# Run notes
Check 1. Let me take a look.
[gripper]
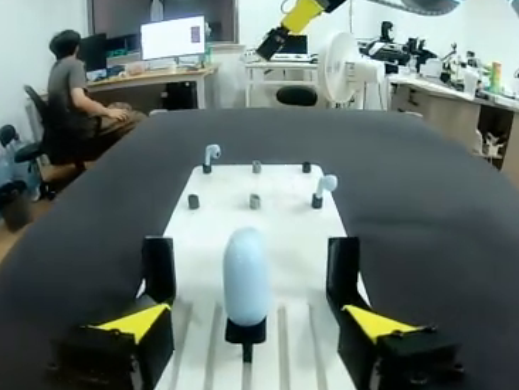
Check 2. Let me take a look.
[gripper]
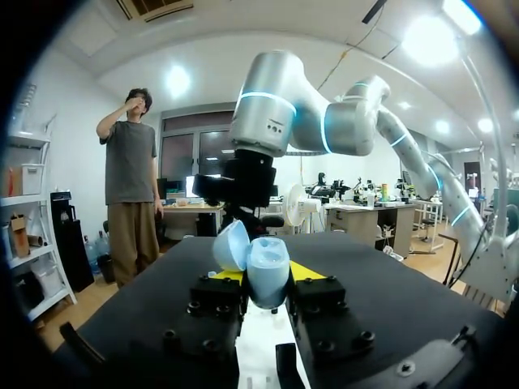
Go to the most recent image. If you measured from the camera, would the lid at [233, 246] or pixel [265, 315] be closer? lid at [233, 246]
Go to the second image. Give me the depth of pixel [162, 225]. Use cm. 188.4
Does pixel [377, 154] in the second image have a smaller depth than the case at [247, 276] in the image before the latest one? No
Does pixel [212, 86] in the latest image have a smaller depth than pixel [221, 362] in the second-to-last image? No
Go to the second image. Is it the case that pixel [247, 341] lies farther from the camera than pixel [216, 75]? No
